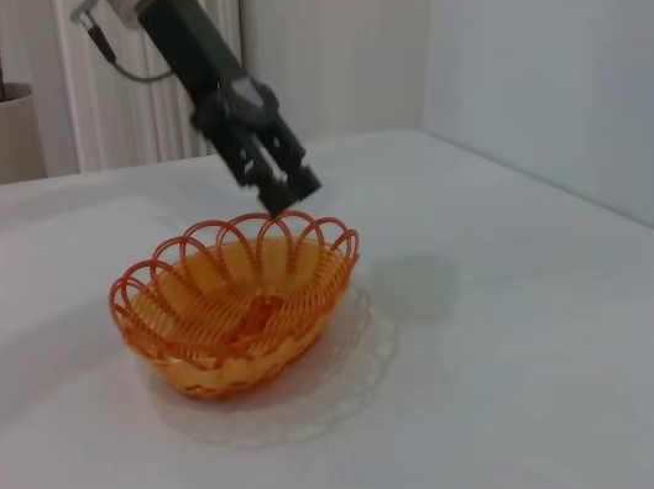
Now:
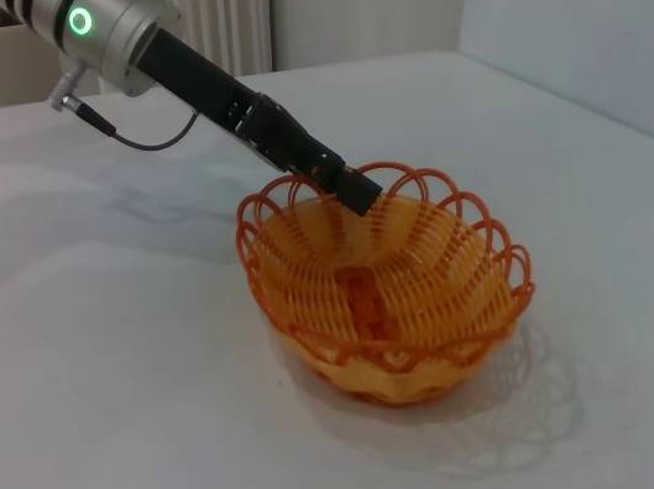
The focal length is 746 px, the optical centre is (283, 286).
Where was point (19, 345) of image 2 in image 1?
[7, 415]
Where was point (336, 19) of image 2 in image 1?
[307, 96]
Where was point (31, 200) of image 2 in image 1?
[17, 275]
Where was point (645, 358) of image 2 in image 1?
[598, 415]
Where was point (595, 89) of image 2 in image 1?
[548, 163]
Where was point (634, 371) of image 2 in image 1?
[587, 426]
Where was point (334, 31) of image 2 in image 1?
[305, 108]
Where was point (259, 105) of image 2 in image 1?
moved
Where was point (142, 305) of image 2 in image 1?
[126, 374]
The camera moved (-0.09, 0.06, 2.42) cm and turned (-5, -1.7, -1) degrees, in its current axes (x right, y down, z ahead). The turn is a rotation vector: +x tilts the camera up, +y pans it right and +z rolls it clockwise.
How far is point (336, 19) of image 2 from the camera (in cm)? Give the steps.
Same point in image 1: (307, 96)
Lens distortion: small
Without the rotation = (307, 96) rotated by (5, 1.7, 1) degrees = (334, 25)
Disparity in y = 25 - 19 = 6 px, too small to triangulate
Depth by eye ≈ 124.4 cm
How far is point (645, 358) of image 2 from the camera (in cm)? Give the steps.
Same point in image 1: (598, 415)
Lens distortion: small
Without the rotation = (598, 415) rotated by (5, 1.7, 1) degrees = (619, 356)
Disparity in x = 619 - 645 = -26 px
Pixels from centre = 619 - 283 = 336 px
Depth = (focal length · move right - pixels from centre · move ahead) / disparity = (746 · (-0.09) - 336 · 2.42) / (-26) = (-67.14 - 813.12) / (-26) = -880.26 / (-26) = 33.9 cm
